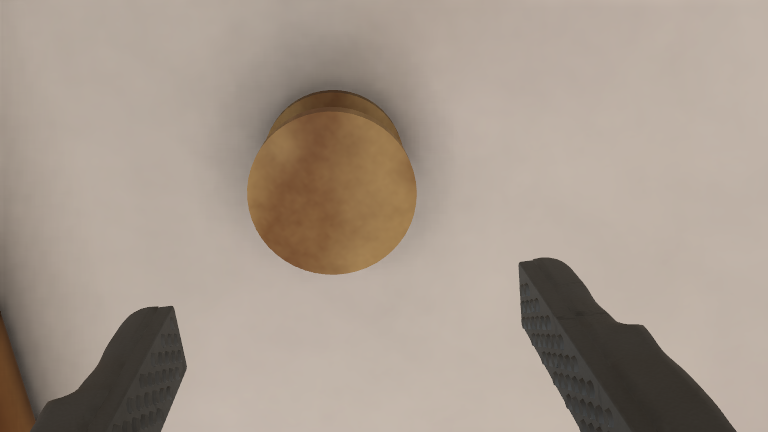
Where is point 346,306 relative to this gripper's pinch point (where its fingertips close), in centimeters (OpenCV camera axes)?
(-0.8, 1.6, 13.7)

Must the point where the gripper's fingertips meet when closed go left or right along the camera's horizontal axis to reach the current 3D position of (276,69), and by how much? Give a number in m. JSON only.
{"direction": "left", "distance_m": 0.034}

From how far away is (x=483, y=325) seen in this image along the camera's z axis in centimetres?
31.0

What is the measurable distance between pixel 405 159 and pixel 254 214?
5.3 centimetres

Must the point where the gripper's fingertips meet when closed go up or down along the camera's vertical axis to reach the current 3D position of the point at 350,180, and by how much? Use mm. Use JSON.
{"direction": "up", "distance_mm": 35}

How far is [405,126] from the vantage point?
11.08 inches

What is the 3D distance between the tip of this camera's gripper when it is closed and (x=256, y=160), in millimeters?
80

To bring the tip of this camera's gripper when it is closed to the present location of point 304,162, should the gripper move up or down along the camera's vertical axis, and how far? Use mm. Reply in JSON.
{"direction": "up", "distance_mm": 41}

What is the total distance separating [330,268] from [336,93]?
0.234 ft

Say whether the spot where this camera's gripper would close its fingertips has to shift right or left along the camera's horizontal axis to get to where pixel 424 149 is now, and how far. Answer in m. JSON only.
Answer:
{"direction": "right", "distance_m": 0.024}

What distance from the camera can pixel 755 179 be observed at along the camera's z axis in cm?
29.7

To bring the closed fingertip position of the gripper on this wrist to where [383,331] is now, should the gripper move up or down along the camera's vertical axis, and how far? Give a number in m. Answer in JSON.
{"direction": "down", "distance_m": 0.027}

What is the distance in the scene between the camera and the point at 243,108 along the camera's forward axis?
0.904 ft

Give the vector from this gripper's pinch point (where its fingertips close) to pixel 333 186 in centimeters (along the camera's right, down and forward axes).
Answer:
(-0.9, -3.3, 6.2)

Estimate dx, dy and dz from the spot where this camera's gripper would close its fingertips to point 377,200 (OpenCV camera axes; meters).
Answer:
(0.006, -0.029, 0.064)

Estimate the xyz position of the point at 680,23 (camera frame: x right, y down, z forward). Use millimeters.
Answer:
(117, -76, 276)

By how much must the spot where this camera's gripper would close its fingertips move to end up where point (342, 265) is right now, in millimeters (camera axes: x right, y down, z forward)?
(-6, -7, 72)

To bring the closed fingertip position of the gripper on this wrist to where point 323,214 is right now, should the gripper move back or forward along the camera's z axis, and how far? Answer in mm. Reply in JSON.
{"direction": "forward", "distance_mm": 65}

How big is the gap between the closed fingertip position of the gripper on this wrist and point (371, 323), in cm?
14.2

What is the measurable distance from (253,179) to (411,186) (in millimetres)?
52
